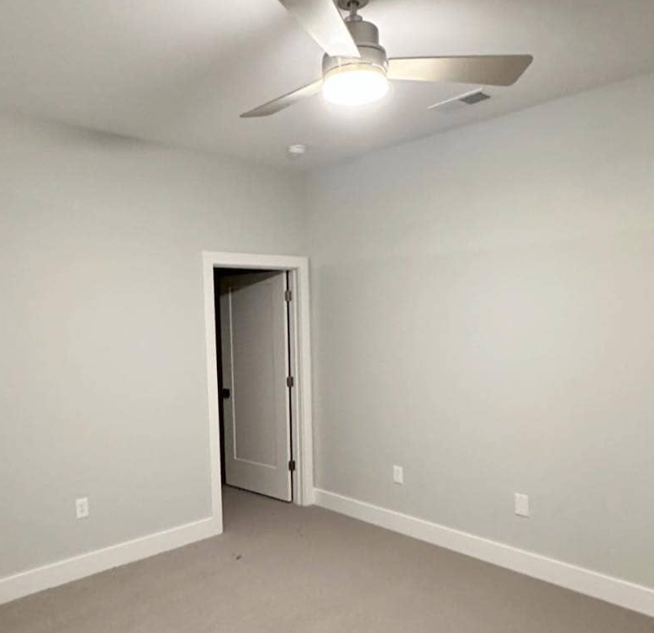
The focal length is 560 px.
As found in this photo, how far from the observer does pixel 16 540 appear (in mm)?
2891

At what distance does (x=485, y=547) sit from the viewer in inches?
135

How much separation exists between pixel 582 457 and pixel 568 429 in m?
0.15

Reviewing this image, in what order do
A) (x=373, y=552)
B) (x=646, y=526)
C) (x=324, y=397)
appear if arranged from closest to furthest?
(x=646, y=526), (x=373, y=552), (x=324, y=397)

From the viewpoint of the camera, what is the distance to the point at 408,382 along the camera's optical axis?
380 centimetres

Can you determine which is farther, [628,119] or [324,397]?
[324,397]

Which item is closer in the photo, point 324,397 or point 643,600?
point 643,600

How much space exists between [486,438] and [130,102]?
8.97ft

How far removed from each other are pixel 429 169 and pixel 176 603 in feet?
9.68

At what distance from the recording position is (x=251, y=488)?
479cm

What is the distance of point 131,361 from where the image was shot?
3.38m

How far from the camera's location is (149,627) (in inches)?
104

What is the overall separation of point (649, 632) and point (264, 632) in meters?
1.78

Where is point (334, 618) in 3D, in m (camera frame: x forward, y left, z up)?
(2.75, -0.03, -1.49)

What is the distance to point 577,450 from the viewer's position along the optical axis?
3.06m

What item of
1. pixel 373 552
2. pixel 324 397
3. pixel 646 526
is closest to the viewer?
pixel 646 526

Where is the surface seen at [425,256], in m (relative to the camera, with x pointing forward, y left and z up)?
(3.69, -0.62, 0.38)

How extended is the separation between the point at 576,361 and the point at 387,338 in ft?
4.05

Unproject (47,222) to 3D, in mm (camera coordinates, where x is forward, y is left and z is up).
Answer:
(3018, 1569, 524)

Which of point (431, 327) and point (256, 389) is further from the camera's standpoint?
point (256, 389)

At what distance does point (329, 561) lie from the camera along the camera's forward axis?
133 inches

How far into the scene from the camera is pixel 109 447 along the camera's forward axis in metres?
3.27

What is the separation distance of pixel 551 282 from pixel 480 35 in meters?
1.39
